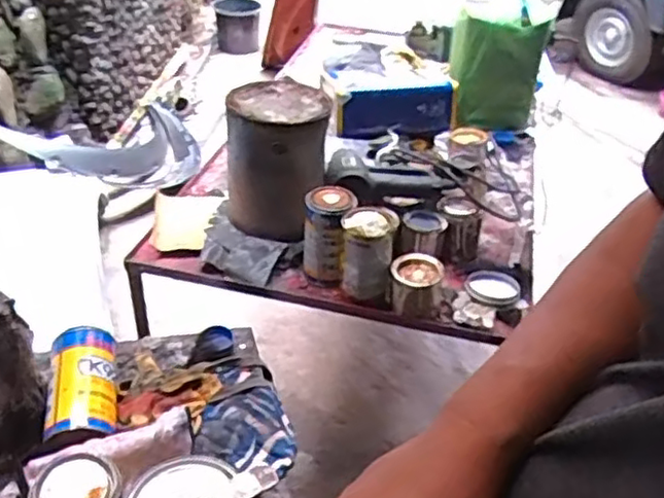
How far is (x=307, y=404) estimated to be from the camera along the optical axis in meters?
1.775

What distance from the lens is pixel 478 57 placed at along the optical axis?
138.3 centimetres

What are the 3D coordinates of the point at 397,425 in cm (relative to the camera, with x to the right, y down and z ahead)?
(16.7, 44.7, 177.6)

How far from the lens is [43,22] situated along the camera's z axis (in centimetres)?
249.0

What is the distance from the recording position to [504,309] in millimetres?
1014

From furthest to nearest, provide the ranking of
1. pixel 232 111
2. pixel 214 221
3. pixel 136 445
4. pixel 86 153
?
pixel 86 153 → pixel 214 221 → pixel 232 111 → pixel 136 445

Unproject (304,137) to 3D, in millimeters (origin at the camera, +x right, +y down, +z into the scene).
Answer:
(-41, -164, 1017)

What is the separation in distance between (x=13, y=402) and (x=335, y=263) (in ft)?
1.571

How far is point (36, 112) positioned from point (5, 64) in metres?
0.196

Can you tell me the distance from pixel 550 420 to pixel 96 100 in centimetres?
268.8

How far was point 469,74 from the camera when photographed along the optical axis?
139.7 centimetres

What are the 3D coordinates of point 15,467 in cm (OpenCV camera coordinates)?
(-32.8, 22.7, 72.4)

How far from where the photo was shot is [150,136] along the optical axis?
2.848 meters

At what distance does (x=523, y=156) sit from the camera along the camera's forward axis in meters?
1.420

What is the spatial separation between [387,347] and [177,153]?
136.3 cm

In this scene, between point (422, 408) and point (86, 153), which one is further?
point (86, 153)

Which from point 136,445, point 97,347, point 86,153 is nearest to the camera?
point 136,445

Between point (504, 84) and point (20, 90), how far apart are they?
1.870m

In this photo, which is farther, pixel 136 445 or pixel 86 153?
pixel 86 153

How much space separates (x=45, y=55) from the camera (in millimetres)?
2526

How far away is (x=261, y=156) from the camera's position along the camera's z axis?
40.28 inches

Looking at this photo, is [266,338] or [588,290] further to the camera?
[266,338]

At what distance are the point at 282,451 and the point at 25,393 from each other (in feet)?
0.912
